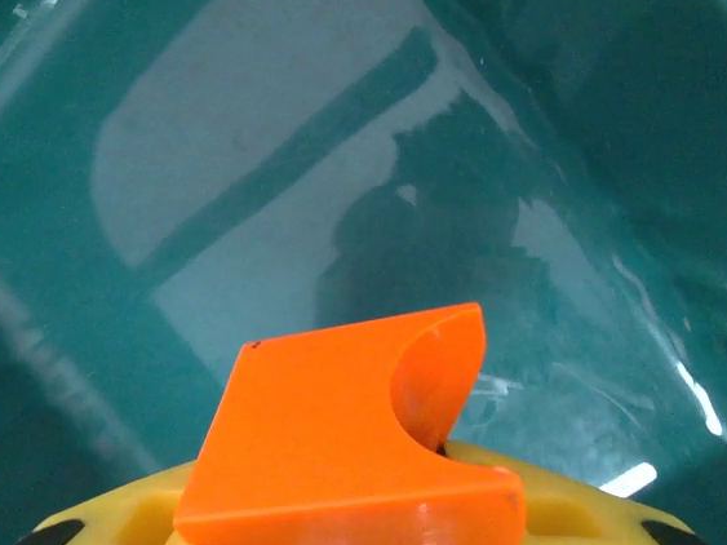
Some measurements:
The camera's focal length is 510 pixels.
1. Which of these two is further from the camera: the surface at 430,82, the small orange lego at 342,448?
The surface at 430,82
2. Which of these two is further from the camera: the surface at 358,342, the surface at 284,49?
The surface at 284,49
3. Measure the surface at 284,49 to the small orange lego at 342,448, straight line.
8.6 cm
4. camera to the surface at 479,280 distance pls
11.4 cm
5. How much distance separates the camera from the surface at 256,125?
11.4 cm
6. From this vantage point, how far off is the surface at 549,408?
11.8 cm
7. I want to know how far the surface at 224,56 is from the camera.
11.1 cm
